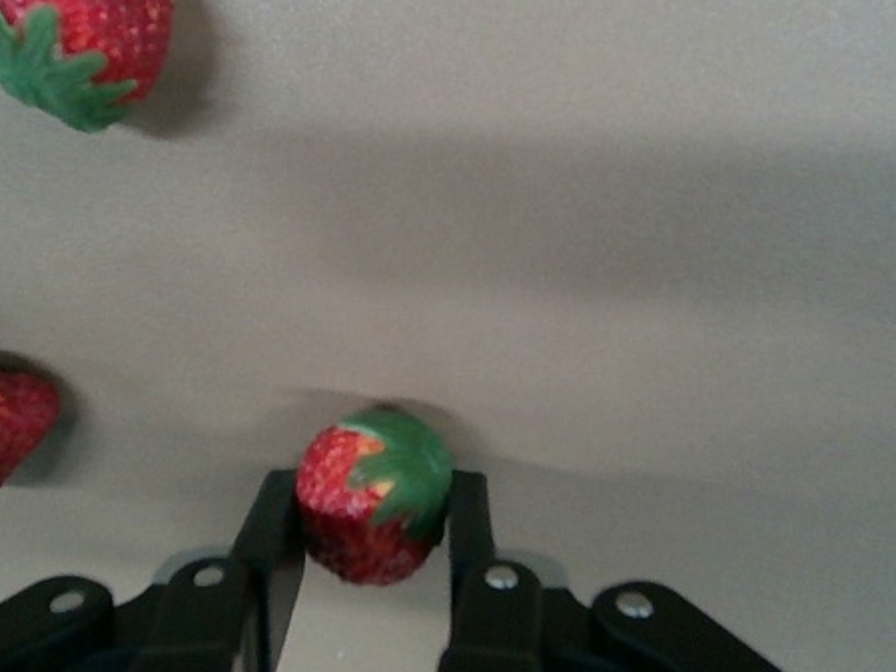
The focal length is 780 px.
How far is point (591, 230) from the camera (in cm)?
14.9
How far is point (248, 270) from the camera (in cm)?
15.4
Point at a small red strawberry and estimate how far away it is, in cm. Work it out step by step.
Position in the image: (374, 475)
Edge pixels: (356, 583), (386, 410)
Size in the image = sqrt((386 - 356)^2 + (583 - 410)^2) = 176 px
Real size: about 3.2 cm
Depth = focal length * real size / size in the image = 780 * 3.2 / 176 = 14.2 cm
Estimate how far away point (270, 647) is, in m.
0.13
